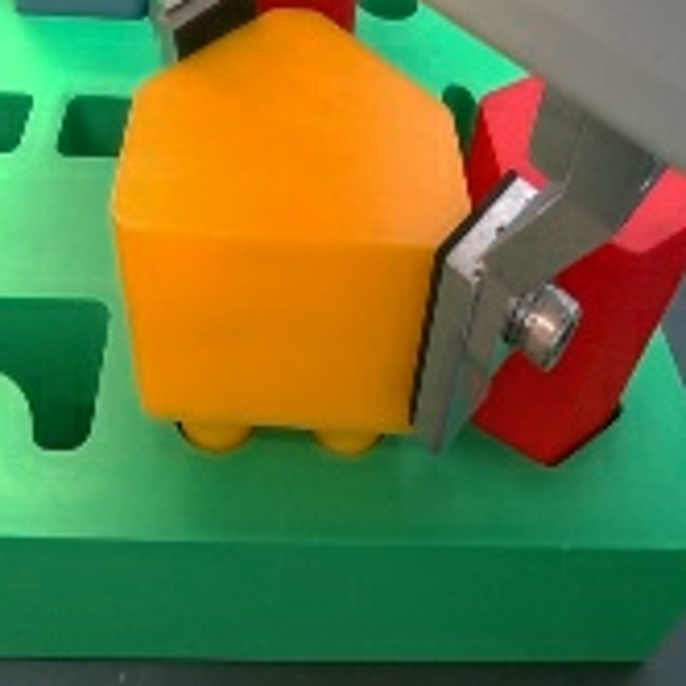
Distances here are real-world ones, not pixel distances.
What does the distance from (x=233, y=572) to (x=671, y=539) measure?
0.344 feet

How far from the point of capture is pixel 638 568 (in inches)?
6.28

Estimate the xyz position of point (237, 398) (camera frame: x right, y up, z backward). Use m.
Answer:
(-0.022, -0.009, -0.135)

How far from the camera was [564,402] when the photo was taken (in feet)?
0.51

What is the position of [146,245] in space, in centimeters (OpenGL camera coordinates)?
(-3.5, 1.3, -11.3)

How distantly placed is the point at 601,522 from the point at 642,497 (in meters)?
0.01

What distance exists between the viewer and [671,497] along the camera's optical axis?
0.540 ft

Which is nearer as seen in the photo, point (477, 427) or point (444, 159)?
point (444, 159)

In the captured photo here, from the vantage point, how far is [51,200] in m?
0.20

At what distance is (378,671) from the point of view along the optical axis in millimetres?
183

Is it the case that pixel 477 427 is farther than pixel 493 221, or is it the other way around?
pixel 477 427

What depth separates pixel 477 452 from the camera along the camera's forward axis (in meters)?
0.17

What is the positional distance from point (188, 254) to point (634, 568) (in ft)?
0.40

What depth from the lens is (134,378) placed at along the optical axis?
6.53 inches

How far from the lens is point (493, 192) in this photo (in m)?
0.12

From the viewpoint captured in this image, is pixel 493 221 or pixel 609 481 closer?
pixel 493 221

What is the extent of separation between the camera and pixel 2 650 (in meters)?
0.17

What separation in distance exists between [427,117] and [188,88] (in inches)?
1.95

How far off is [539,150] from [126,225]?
69 mm

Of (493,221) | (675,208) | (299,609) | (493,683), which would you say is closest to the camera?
(493,221)

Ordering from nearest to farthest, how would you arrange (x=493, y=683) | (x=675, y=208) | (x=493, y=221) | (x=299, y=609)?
(x=493, y=221)
(x=675, y=208)
(x=299, y=609)
(x=493, y=683)

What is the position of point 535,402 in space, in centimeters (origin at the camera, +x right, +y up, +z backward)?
(4.6, -1.1, -15.8)

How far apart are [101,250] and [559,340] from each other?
0.441ft
